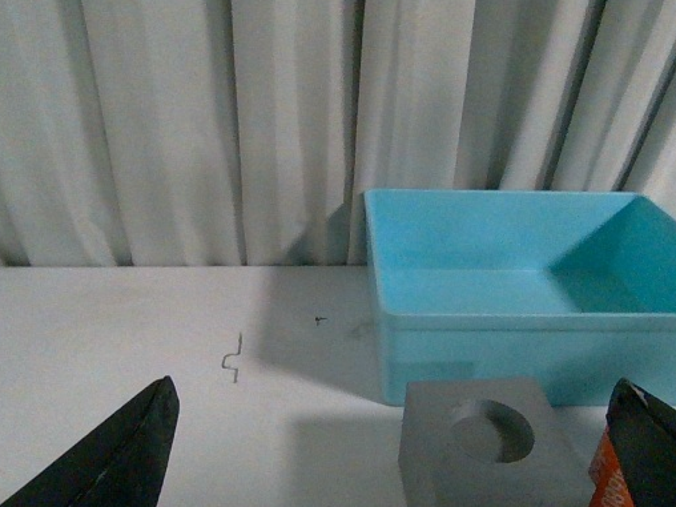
Along the tool's pointing axis, how far past the tip is the round-recess cube at x=487, y=491? [inches] Tell me briefly.
=> 4.3 inches.
What planar move lines the claw up with the round-recess cube at x=487, y=491, no forward motion? [inches] Answer in a sentence.
=> Jog 2.9 inches to the right and 6.8 inches down.
